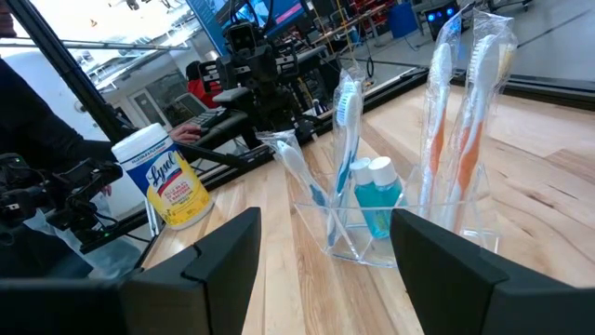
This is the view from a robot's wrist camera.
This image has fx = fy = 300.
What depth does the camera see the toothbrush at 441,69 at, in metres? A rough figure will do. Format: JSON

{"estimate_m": 0.25}

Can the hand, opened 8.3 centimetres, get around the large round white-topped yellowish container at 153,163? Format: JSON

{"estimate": false}

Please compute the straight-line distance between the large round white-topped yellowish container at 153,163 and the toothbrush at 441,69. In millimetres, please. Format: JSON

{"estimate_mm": 522}

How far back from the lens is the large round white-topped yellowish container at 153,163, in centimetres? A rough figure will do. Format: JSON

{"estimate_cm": 58}

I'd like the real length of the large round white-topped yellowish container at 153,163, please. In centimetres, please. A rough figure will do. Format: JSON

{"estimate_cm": 21}

